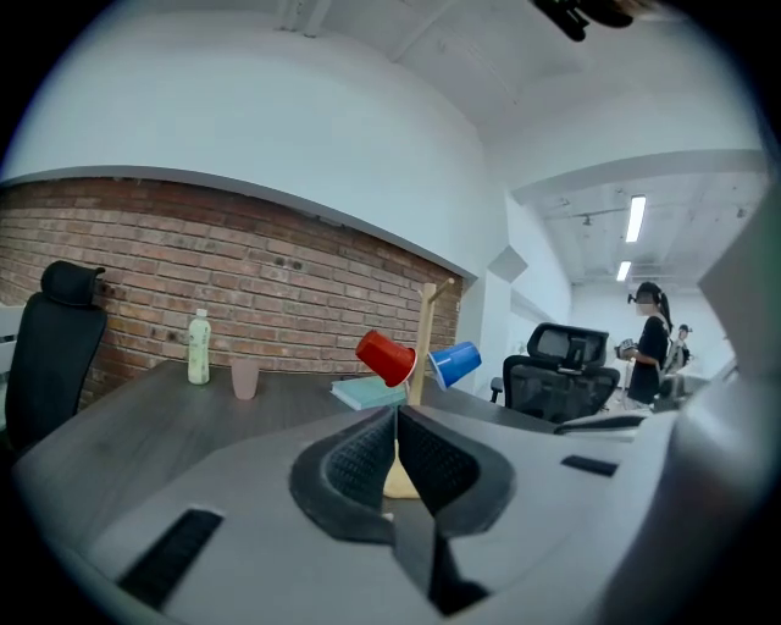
What width must the gripper clear to close on the red cup near (388, 359)? No need to be exact. Tell me briefly.
0.05 m, roughly.
I'm wondering whether the blue cup near (452, 363) is less wide than 0.04 m. Write 1 for yes and 0 for no.
0
what depth is the red cup near (388, 359) at
No need to be exact. Tell me briefly.
0.26 m.
Give me a length estimate for the red cup near (388, 359). No need to be exact. Answer in a sentence.
It's 0.09 m long.
